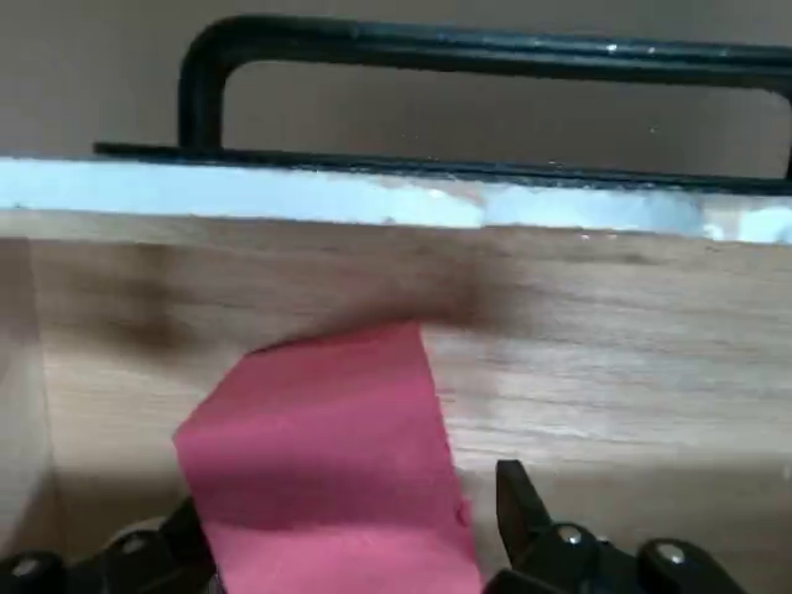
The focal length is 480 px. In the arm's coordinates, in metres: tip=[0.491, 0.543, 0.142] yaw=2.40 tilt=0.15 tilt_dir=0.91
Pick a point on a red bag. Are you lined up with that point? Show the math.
Red bag: pixel (328, 470)
Spot straight below the gripper: (371, 466)
Error right in the picture ≈ -0.007 m
Error up in the picture ≈ 0.026 m
Picture right, in the arm's axes = (cos(yaw), sin(yaw)) = (cos(2.40), sin(2.40)) = (-0.737, 0.675)
Picture up, in the arm's axes = (-sin(yaw), cos(yaw)) = (-0.675, -0.737)
Move = error right * picture right + error up * picture up = -0.007 * (-0.737, 0.675) + 0.026 * (-0.675, -0.737) = (-0.012, -0.024) m
Target = tip + move = (0.491, 0.543) + (-0.012, -0.024) = (0.479, 0.519) m
Distance to move = sqrt((-0.012)^2 + (-0.024)^2) = 0.027 m
Lined up (within 0.02 m)? 0.027 >= 0.02, so no
